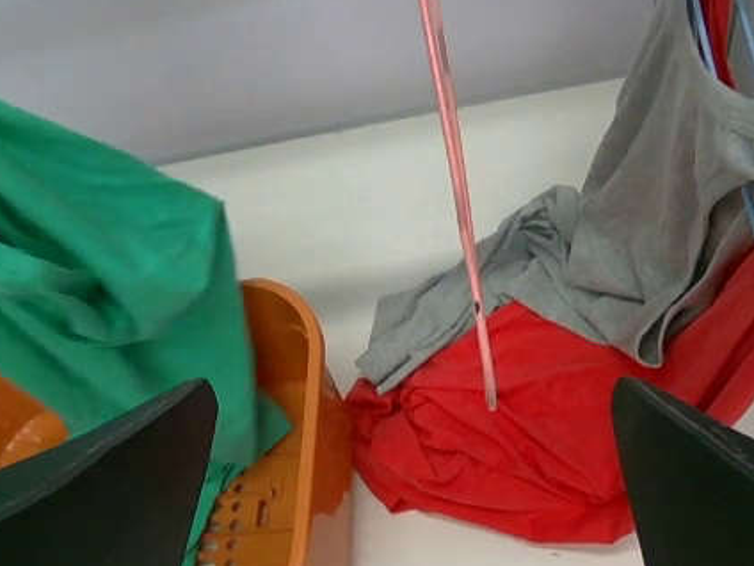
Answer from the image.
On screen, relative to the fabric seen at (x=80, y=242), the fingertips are lower.
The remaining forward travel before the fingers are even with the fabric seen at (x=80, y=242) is 18 cm.
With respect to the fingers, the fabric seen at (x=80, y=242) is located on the left.
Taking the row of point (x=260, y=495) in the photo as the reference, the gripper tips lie above it.
